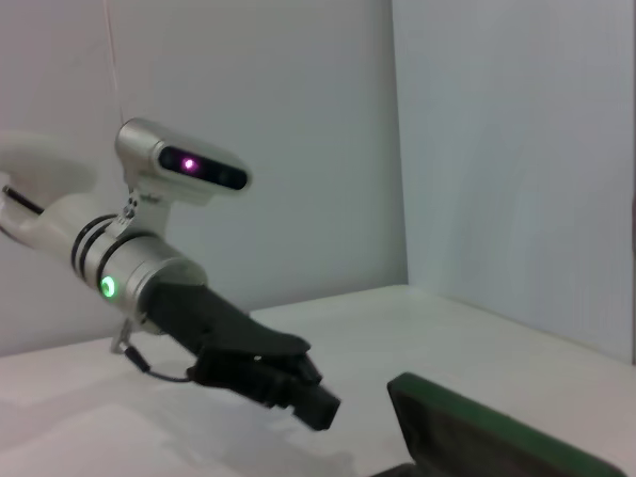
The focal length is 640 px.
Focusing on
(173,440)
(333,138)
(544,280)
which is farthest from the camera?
(333,138)

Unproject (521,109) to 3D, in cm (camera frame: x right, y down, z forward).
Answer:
(21.7, -13.8, 68.9)

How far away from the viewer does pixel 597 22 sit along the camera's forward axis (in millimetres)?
587

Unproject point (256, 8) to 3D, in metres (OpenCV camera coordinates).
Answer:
(-0.075, -0.283, 0.803)

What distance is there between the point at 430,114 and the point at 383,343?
0.312 metres

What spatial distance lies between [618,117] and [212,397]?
447mm

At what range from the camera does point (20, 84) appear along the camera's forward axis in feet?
2.313

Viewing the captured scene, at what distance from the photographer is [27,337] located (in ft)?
2.478

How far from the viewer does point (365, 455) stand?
47.8cm

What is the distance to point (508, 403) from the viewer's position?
54.9cm

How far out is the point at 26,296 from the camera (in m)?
0.747

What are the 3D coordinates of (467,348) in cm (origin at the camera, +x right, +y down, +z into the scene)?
(16.0, 11.7, 68.5)

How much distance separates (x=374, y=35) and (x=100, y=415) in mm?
593

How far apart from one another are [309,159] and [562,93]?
0.347 m

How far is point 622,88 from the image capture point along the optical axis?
0.572 meters

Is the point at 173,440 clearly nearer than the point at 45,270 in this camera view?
Yes

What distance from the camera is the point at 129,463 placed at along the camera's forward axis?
491 millimetres

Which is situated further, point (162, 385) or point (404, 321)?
point (404, 321)

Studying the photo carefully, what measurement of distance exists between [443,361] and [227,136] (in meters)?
0.386

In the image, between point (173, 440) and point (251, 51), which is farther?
point (251, 51)

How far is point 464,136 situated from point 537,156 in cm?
12.4

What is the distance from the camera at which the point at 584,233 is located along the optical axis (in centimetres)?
63.9

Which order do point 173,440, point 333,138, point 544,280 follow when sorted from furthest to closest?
point 333,138 → point 544,280 → point 173,440
